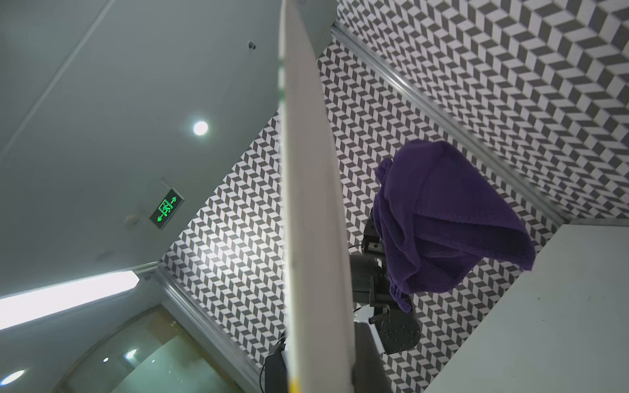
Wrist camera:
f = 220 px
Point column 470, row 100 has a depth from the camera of 22.9 inches.
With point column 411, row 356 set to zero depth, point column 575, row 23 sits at -15.4 inches.
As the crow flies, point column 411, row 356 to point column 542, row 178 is 24.5 inches.
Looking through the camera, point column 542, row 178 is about 23.2 inches away.
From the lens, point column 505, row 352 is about 20.2 inches away.
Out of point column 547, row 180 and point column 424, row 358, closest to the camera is point column 547, row 180.
